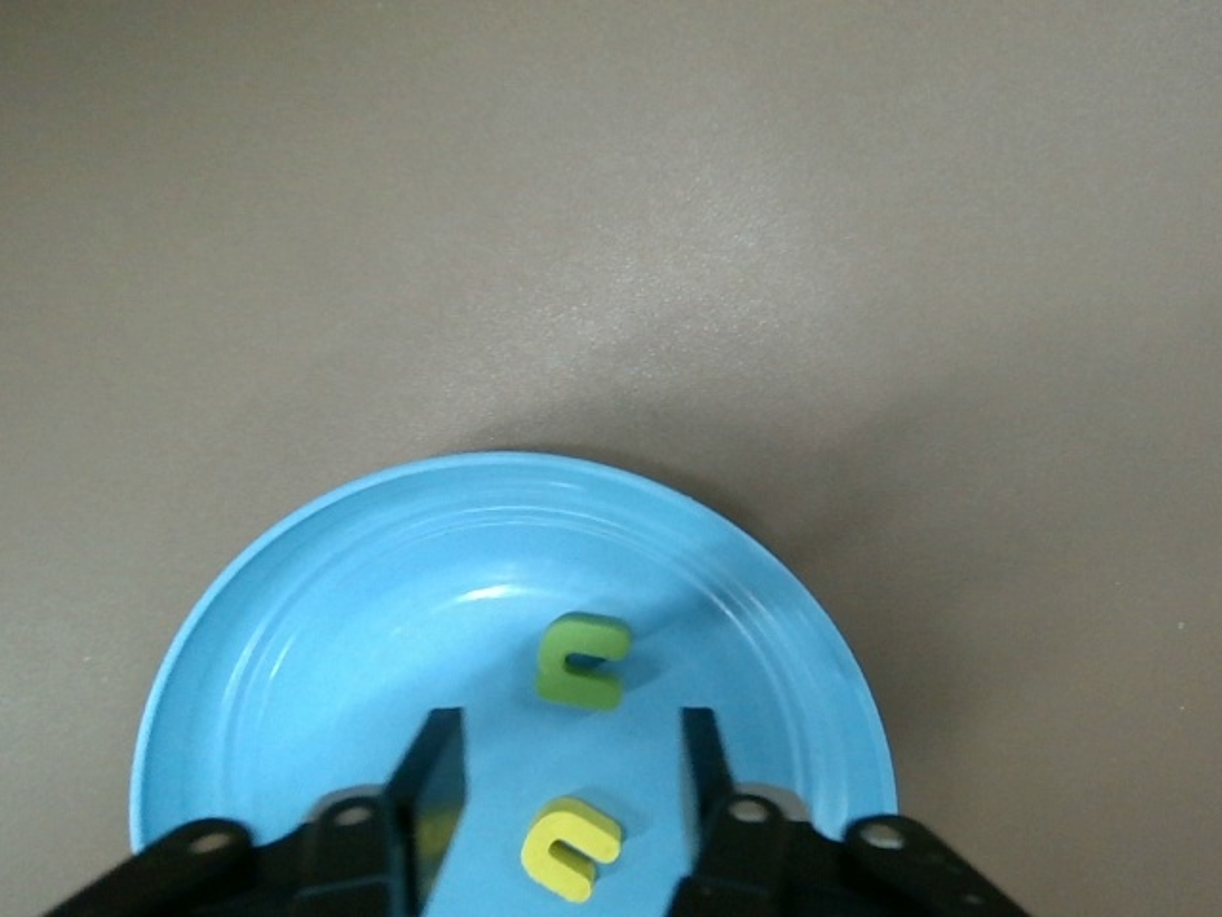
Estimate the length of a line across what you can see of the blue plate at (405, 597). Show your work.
Actual span ≈ 18.2 cm
Edges: (155, 684), (865, 684)
Apparent span = 865 − 155 = 710 px
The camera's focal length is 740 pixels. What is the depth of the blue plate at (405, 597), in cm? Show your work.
Depth = focal length × actual span ÷ apparent span = 740 × 18.2 ÷ 710 = 19.0 cm
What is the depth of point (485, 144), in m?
0.200
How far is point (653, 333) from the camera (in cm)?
20.3
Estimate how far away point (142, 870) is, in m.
0.101
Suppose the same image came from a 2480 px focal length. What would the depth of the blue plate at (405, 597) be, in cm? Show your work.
Depth = focal length × actual span ÷ apparent span = 2480 × 18.2 ÷ 710 = 63.6 cm
